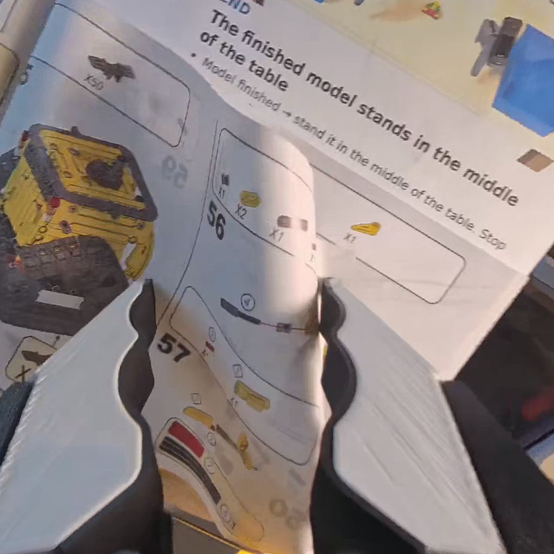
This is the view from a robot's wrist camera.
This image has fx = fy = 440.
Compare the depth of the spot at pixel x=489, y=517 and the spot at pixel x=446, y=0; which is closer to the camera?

The spot at pixel x=489, y=517

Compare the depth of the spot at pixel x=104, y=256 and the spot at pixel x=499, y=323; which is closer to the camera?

The spot at pixel x=104, y=256

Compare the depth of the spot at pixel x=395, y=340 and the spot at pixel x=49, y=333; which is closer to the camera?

The spot at pixel x=395, y=340

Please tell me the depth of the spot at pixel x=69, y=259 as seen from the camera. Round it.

Roughly 15 cm

